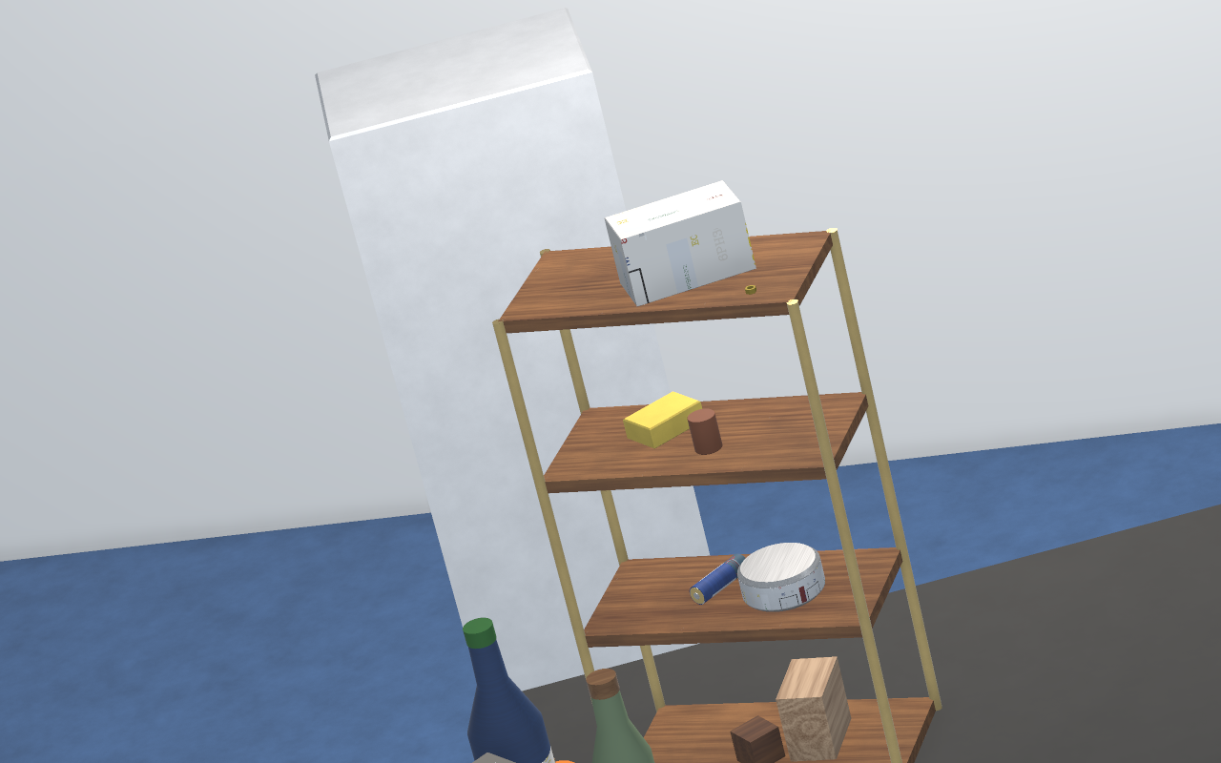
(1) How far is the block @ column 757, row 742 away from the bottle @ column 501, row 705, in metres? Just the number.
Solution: 0.3
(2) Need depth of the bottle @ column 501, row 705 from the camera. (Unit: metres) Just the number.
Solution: 4.1
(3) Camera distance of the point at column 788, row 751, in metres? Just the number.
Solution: 4.3
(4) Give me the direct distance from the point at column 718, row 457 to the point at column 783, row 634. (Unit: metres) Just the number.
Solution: 0.2
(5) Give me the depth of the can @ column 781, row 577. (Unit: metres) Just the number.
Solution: 4.2
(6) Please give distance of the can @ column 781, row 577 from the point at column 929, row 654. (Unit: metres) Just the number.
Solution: 0.2
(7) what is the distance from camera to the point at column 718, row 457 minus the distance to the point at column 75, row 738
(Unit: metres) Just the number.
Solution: -2.3
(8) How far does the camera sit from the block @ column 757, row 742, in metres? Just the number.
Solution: 4.3
